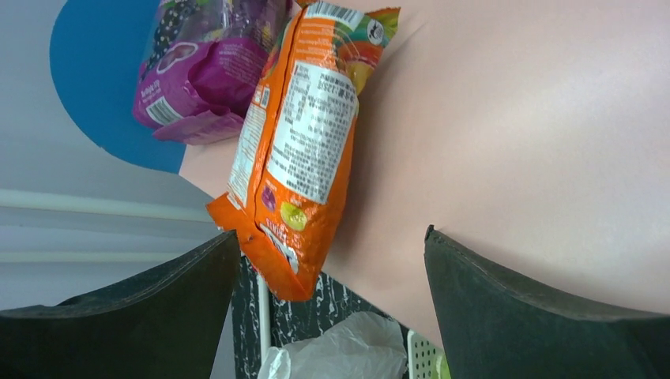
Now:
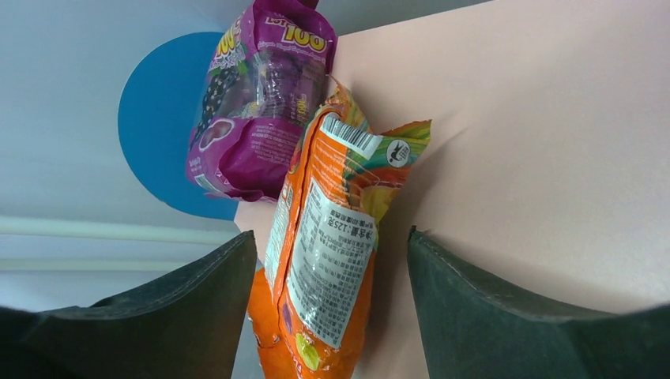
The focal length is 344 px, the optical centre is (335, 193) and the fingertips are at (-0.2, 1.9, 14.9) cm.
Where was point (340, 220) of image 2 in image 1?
[329, 82]
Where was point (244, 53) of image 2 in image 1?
out of view
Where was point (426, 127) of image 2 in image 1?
[395, 17]
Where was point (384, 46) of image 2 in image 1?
out of view
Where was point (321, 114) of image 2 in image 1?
[303, 8]
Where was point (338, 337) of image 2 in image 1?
[325, 193]
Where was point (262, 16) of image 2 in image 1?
out of view
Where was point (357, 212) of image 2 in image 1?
[343, 76]
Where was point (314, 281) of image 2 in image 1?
[302, 145]
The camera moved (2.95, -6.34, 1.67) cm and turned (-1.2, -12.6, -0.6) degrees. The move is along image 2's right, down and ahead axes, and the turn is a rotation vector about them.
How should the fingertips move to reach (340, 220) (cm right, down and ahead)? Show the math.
In image 1: (329, 82)
Lens distortion: small
Corrected for the turn = (329, 82) rotated by (1.2, 12.6, 0.6) degrees = (407, 72)
Disparity in y = 72 - 220 = -148 px
Pixels from centre = 72 - 193 = -121 px
Depth = (focal length · move down - pixels from centre · move ahead) / disparity = (344 · (-6.34) - (-121) · 1.67) / (-148) = (-2180.96 - (-202.07)) / (-148) = -1978.89 / (-148) = 13.4 cm
Right of the camera = (x - centre x) · depth / focal length = (340 - 335) · 13.4 / 344 = 0.2 cm
Down from the camera = (y - centre y) · depth / focal length = (220 - 193) · 13.4 / 344 = 1.1 cm
From the fingertips = (right, down, depth) - fingertips = (0.2, 1.1, 13.4) - (-0.2, 1.9, 14.9) = (0.4, -0.8, -1.5) cm
Between the fingers? maybe
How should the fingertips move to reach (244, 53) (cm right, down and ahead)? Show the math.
In image 1: out of view, so can't triangulate
Estimated depth ≈ 25.3 cm
Right of the camera = (x - centre x) · depth / focal length = (244 - 335) · 25.3 / 344 = -6.7 cm
Down from the camera = (y - centre y) · depth / focal length = (53 - 193) · 25.3 / 344 = -10.3 cm
From the fingertips = (right, down, depth) - fingertips = (-6.7, -10.3, 25.3) - (-0.2, 1.9, 14.9) = (-6.5, -12.2, 10.4) cm
Between the fingers? no
